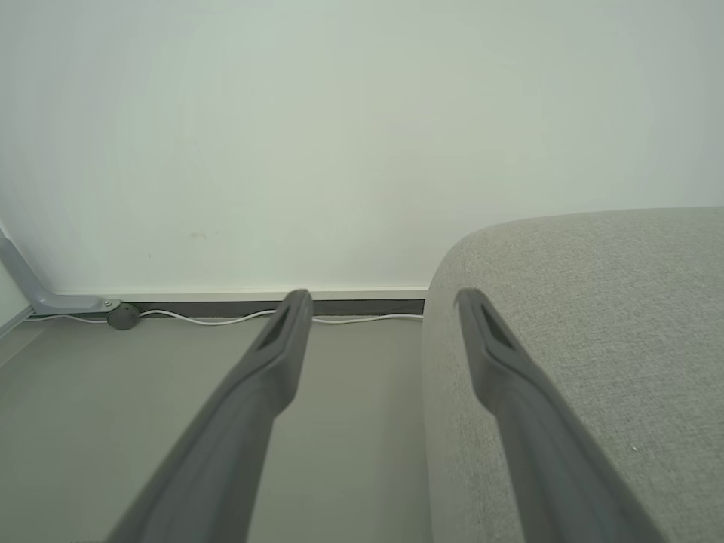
(1) Q: distance between the pale wall at column 342, row 113 and the sofa cushion at column 643, row 340?
[A] 36.2cm [B] 50.9cm
Solution: B
(2) Give me the range from the camera to the pale wall at column 342, row 113.
[A] 99.6cm [B] 57.8cm [C] 171.7cm
Solution: B
(3) Estimate the camera's range to the sofa cushion at column 643, row 340.
[A] 20.5cm [B] 11.0cm
Solution: A
(4) Taking 40cm as the threshold, is pixel column 66, row 308 beyond it from the camera?
[A] No [B] Yes
Solution: B
(5) What's the depth to pixel column 130, row 234?
[A] 17.5cm [B] 28.3cm [C] 74.4cm [D] 45.9cm
Solution: C
(6) Give me the depth of pixel column 329, row 384.
[A] 136.2cm [B] 63.9cm
Solution: B
(7) Pixel column 504, row 355 and pixel column 631, row 32: which is further from the camera?
[A] pixel column 631, row 32 [B] pixel column 504, row 355
Solution: A
(8) what depth is pixel column 381, row 316 at
[A] 281.3cm [B] 118.4cm [C] 182.5cm [D] 76.8cm
Solution: D
